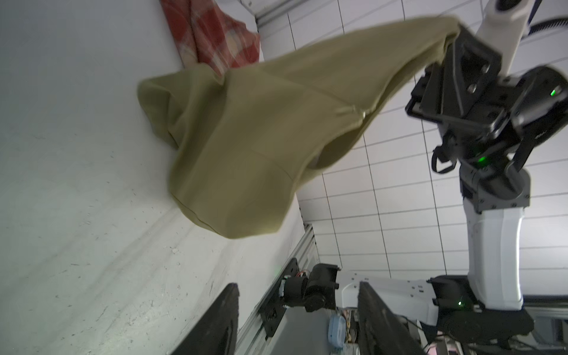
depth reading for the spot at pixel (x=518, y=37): 21.3 cm
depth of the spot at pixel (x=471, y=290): 35.8 cm
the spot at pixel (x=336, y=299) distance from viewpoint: 42.8 cm
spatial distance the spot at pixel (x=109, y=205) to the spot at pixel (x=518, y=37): 48.6 cm
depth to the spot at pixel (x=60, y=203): 19.5 cm
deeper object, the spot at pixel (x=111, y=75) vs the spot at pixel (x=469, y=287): the spot at pixel (x=469, y=287)
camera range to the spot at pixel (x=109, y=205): 23.0 cm
